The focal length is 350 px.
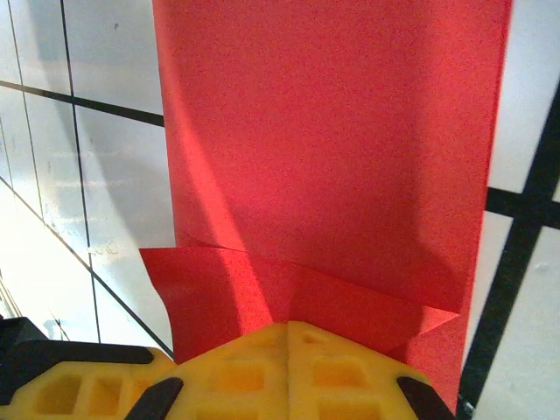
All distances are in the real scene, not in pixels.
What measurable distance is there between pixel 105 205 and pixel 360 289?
14.6 cm

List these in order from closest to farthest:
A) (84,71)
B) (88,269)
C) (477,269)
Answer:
1. (477,269)
2. (84,71)
3. (88,269)

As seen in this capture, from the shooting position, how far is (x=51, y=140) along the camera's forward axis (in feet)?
0.71

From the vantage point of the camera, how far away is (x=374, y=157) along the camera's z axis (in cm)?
6.7

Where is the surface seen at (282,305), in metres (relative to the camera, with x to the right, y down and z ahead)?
(0.001, 0.024, 0.091)

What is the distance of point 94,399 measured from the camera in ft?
0.31

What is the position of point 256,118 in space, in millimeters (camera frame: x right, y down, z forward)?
(-6, -24, 86)

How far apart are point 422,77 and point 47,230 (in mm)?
296

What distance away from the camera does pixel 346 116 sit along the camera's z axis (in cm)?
7.0

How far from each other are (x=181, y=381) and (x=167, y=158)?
0.08 m

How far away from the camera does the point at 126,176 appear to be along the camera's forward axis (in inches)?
5.87

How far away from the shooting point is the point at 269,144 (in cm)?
8.5

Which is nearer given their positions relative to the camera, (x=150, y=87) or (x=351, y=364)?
(x=351, y=364)

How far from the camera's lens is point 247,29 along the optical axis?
8.4 centimetres

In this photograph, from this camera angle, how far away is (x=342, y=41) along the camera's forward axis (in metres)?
0.07

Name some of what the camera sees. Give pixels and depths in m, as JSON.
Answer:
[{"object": "sheet", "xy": [332, 131], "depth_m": 0.072}]

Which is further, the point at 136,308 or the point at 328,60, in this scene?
the point at 136,308

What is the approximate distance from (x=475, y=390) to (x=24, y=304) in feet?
1.72
